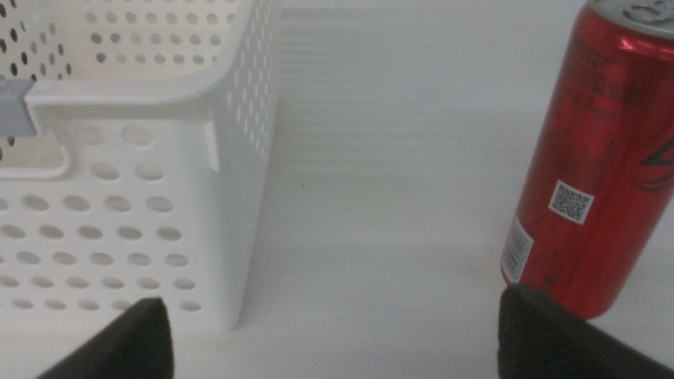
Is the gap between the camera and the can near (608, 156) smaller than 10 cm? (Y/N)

N.

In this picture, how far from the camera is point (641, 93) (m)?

About 0.19 m from the camera.

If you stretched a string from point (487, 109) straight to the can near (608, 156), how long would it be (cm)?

Best guess: 24 cm.

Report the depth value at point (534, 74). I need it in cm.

Approximately 49 cm.

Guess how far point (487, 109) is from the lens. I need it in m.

Roughly 0.44 m.

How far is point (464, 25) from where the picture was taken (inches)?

About 23 in from the camera.

